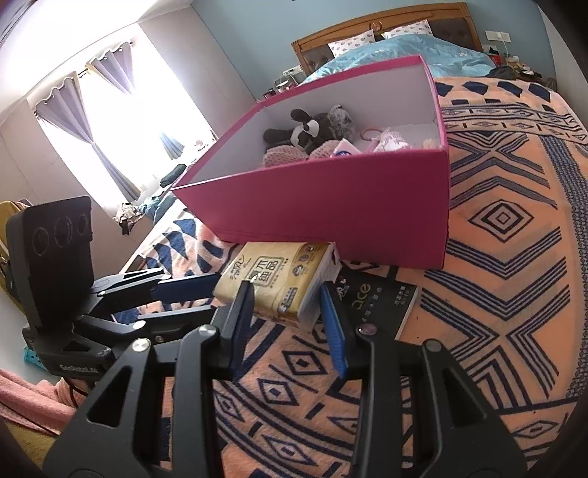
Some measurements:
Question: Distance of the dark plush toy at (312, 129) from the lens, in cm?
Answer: 30.3

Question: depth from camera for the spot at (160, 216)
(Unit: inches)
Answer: 40.2

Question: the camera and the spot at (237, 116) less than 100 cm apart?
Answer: no

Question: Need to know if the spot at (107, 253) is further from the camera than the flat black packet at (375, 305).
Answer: yes

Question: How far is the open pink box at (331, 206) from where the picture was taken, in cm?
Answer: 14.4

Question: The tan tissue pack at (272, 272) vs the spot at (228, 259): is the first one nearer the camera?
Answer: yes

